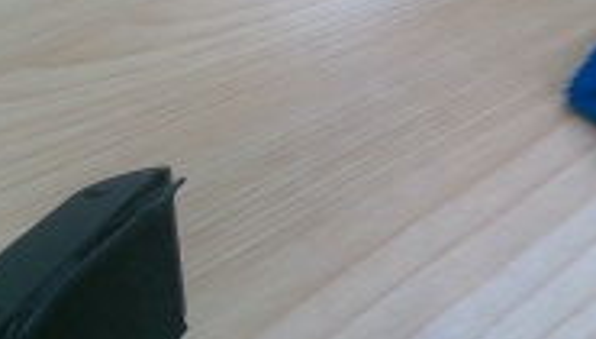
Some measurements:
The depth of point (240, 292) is 0.156 m.
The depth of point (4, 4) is 0.217 m.
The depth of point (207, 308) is 0.154 m.
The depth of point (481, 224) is 0.161 m.
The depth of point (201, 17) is 0.209 m.
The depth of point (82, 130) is 0.186 m.
